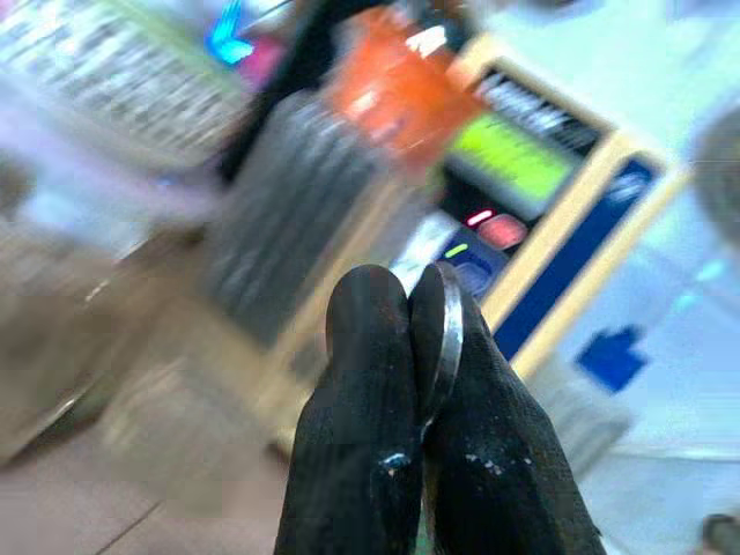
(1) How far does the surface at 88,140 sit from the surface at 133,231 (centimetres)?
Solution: It's about 3.7 centimetres.
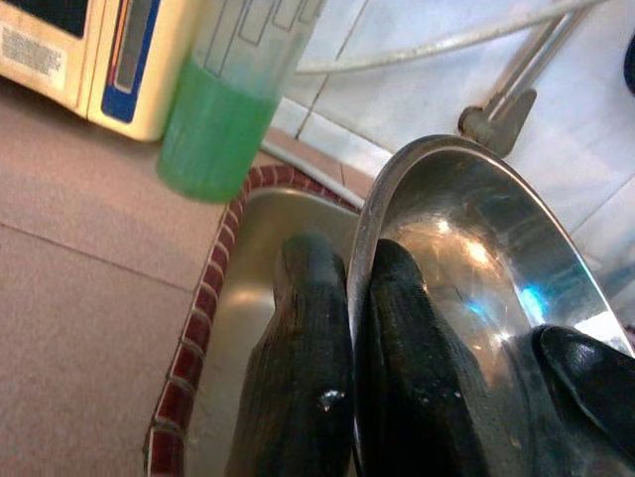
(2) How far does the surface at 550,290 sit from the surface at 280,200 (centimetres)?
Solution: It's about 23.4 centimetres.
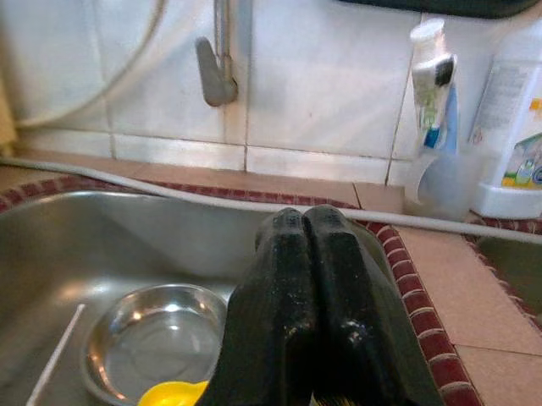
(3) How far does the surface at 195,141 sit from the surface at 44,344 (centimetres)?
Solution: It's about 29.2 centimetres.
